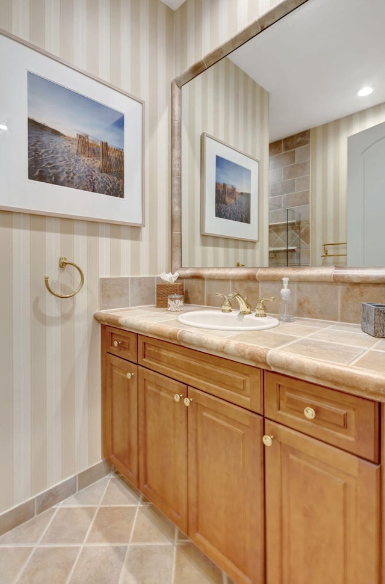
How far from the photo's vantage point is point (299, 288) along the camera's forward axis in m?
1.27

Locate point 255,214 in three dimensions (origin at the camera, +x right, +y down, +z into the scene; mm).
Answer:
(319, -394, 1454)

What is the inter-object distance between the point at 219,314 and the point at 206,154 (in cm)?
97

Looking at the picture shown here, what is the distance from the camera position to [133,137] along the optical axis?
1608 millimetres

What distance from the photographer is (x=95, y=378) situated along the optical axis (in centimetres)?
151

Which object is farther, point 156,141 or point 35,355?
point 156,141

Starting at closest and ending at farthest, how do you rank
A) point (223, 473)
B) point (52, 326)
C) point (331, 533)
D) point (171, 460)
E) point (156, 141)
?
point (331, 533)
point (223, 473)
point (171, 460)
point (52, 326)
point (156, 141)

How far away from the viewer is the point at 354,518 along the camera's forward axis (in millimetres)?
625

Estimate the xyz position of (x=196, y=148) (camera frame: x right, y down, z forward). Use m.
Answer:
(0.02, -0.87, 1.74)

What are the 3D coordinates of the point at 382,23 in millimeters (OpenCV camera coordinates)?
(682, -966, 1029)

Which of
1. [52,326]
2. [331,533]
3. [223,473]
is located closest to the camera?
[331,533]

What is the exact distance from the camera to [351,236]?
1131mm

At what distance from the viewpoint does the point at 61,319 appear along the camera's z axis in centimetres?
137

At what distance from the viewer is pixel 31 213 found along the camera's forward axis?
1243 millimetres

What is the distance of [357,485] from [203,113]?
1858 millimetres

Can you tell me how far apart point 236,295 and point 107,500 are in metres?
1.17

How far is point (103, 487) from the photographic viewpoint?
1478mm

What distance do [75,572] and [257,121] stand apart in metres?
2.04

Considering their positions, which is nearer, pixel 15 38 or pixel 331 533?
pixel 331 533

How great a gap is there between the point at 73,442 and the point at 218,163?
1670 mm

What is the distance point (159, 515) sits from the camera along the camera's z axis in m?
1.31

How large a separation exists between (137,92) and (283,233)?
1.18m

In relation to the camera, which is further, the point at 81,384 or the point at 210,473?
the point at 81,384
